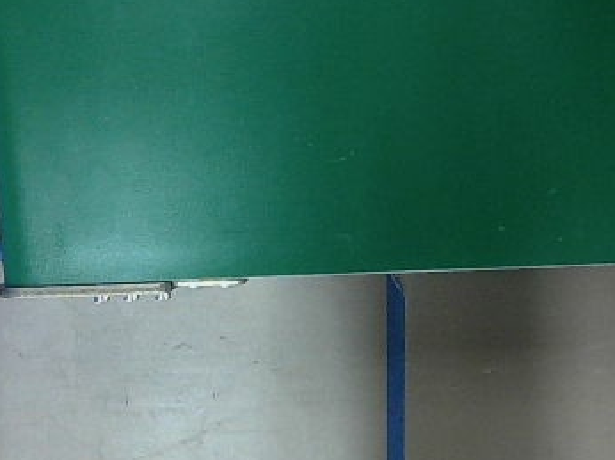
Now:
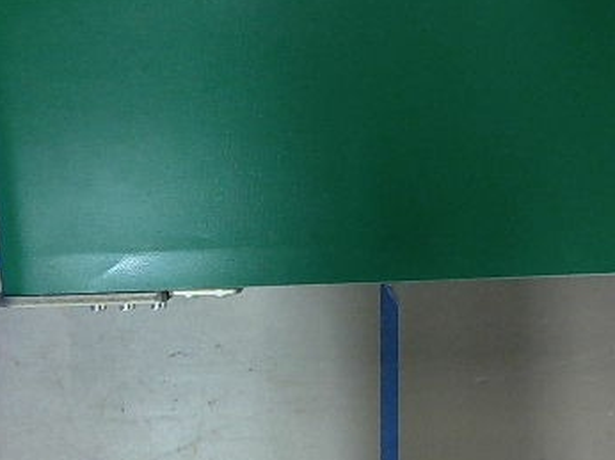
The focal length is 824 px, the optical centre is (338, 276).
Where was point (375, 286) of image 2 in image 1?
[382, 277]
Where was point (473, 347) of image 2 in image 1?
[480, 338]
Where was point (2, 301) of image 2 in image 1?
[5, 292]
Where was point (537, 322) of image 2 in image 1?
[545, 313]
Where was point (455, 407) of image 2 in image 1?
[462, 399]
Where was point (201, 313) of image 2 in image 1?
[206, 304]
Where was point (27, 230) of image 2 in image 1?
[29, 220]
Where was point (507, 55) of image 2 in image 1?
[516, 42]
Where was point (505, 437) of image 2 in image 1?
[512, 430]
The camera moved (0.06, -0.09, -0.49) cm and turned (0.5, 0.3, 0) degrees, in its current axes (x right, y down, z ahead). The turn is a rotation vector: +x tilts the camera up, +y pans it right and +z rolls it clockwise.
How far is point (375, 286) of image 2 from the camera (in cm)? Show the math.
Same point in image 1: (382, 277)
Lens distortion: small
Without the rotation = (382, 277) rotated by (-0.5, -0.3, 0) degrees = (378, 284)
Shift in x = 378 − 375 = 3 px, too small to triangulate
Depth ≈ 45.4 cm
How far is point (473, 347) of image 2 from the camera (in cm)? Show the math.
Same point in image 1: (480, 338)
Lens distortion: small
Without the rotation = (480, 338) rotated by (-0.5, -0.3, 0) degrees = (476, 345)
Shift in x = 476 − 473 = 3 px, too small to triangulate
Depth ≈ 45.8 cm
